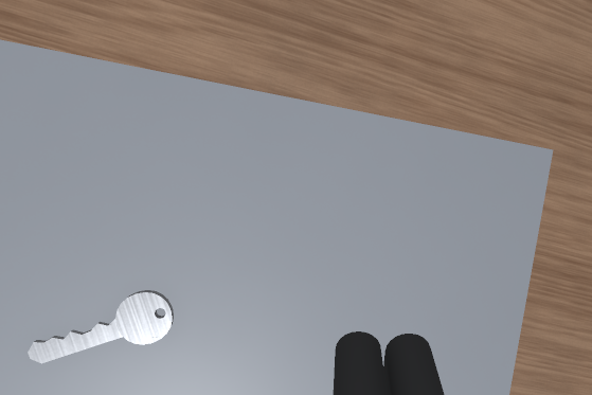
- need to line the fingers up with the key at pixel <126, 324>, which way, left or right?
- Left
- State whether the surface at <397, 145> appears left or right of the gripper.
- Right
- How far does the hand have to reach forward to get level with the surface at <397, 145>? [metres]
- Approximately 0.11 m
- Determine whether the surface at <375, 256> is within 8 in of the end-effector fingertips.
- Yes
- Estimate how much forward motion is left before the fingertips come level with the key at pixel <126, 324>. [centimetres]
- Approximately 7 cm
